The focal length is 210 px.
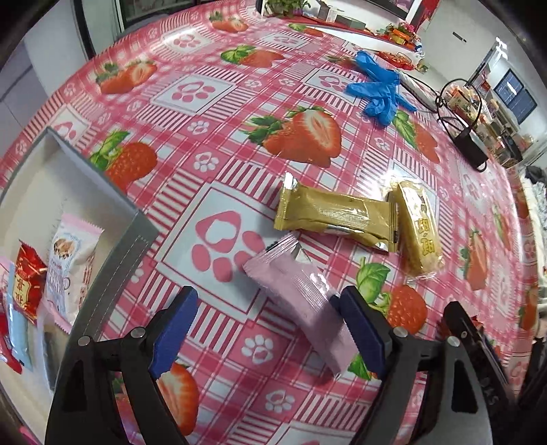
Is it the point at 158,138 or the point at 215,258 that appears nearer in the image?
the point at 215,258

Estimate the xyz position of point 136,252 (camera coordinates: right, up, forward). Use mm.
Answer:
(-78, -11, 107)

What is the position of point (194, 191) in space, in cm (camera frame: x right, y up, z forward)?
(-5.2, 3.0, 13.8)

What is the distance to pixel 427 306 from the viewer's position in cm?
13.1

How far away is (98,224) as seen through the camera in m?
0.114

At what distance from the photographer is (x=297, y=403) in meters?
0.101

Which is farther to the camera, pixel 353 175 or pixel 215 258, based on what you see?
pixel 353 175

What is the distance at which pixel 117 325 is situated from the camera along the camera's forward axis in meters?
0.102

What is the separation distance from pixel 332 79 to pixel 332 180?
17.3 centimetres

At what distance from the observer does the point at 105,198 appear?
0.108 metres

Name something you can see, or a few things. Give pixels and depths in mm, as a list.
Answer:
- gold wrapper [335, 217]: 129 mm
- yellow cake packet [419, 228]: 137 mm
- pink snack packet [301, 305]: 111 mm
- grey-rimmed tray [103, 192]: 107 mm

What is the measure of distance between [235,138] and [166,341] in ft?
0.490

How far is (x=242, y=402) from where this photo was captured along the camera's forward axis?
98 millimetres

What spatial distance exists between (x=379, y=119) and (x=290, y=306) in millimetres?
221

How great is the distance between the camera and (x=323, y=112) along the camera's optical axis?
0.181m

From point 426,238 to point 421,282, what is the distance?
0.037 m

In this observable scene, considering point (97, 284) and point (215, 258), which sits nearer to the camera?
point (97, 284)

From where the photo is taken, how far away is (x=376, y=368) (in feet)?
0.197
